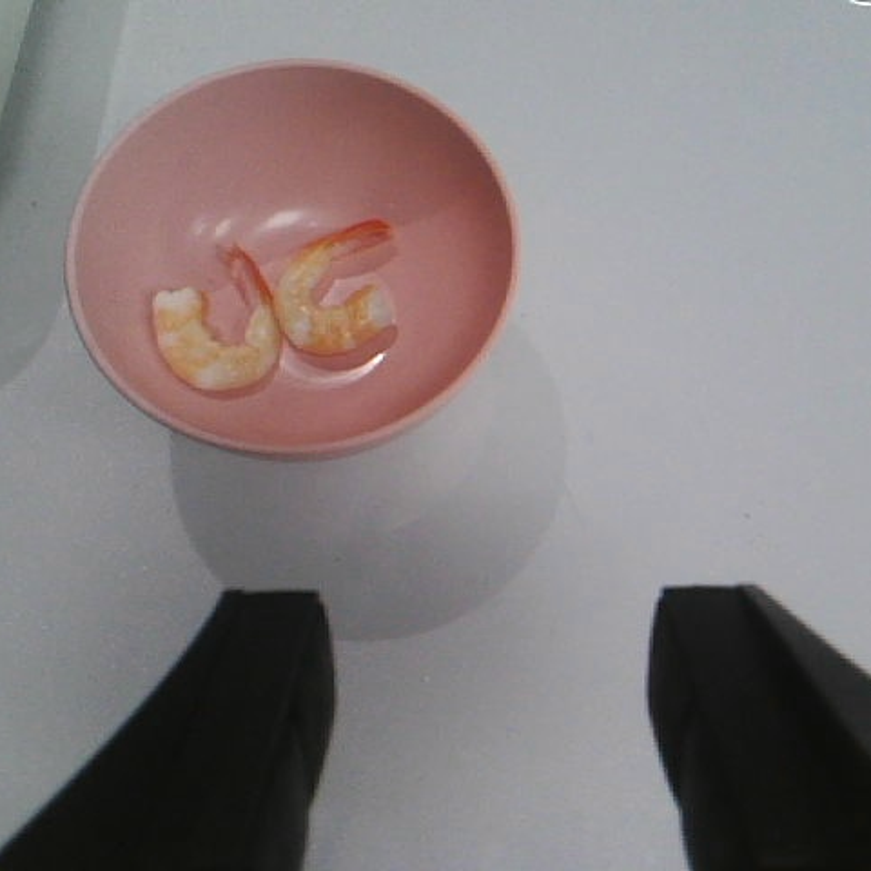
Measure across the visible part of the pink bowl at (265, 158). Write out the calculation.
Physical span ≈ 13.2 cm
Opposite edges: (68, 259), (516, 259)
Span in the image = 516 - 68 = 448 px
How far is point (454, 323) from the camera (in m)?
0.298
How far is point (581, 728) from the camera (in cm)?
28.7
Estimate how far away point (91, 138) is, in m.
0.347
